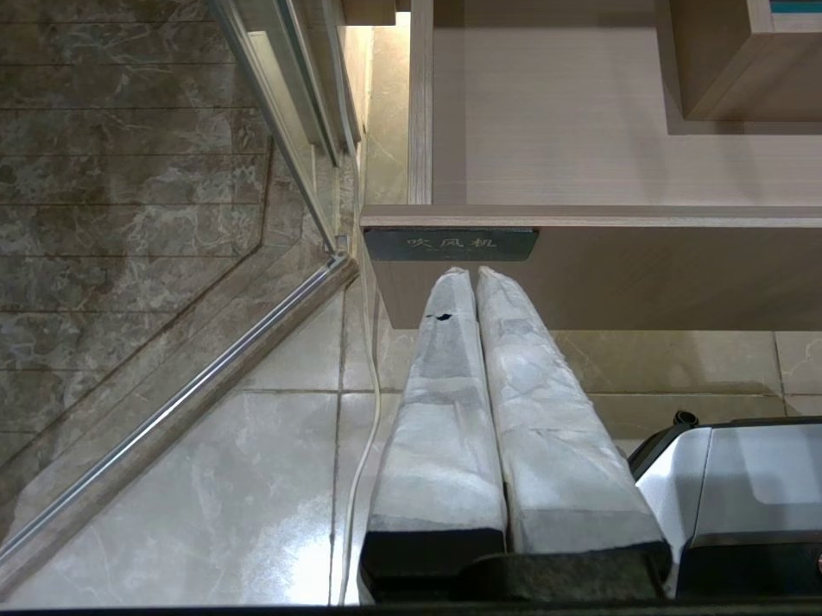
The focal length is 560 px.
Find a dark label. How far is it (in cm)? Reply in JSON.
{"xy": [406, 243], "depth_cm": 30.5}
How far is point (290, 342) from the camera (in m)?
0.704
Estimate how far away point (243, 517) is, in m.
0.644
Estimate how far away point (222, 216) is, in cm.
73.5
